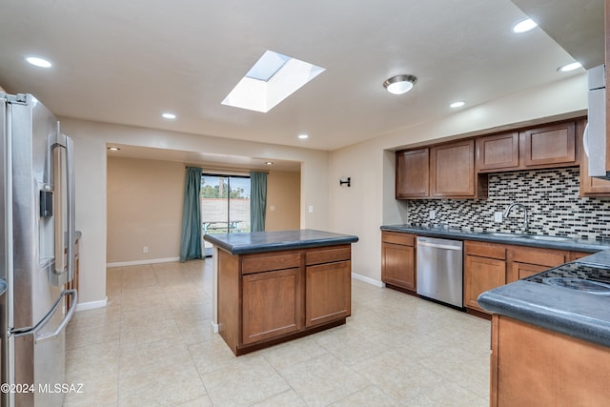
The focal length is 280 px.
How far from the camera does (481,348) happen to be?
2.39 m

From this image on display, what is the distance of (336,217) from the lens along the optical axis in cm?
511

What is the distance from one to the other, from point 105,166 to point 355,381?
11.9ft

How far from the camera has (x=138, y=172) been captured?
18.3 feet

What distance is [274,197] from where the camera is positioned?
7.14 m

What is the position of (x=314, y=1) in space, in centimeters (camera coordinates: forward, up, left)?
(141, 102, -5)

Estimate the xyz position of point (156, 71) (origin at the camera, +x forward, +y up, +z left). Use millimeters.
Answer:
(2160, 1021, 1150)

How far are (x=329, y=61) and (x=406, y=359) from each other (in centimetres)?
237

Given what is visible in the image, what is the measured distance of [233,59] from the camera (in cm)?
198

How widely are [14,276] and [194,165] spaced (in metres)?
5.11

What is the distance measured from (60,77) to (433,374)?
3.70 meters

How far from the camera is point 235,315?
2.28 meters

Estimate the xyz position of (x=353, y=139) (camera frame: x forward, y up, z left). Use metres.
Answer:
(4.40, 1.01, -0.76)

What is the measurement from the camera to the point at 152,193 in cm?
571

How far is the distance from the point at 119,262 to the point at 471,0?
21.0 ft

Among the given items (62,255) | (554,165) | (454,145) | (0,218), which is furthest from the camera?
(454,145)

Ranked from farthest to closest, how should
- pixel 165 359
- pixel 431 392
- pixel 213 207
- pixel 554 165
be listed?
pixel 213 207 → pixel 554 165 → pixel 165 359 → pixel 431 392

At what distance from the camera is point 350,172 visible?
482 cm

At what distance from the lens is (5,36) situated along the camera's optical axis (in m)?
1.68

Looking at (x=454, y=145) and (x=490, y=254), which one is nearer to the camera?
(x=490, y=254)

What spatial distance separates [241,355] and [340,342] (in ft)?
2.87

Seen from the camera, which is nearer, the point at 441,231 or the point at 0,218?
the point at 0,218

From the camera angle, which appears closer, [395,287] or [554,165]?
[554,165]
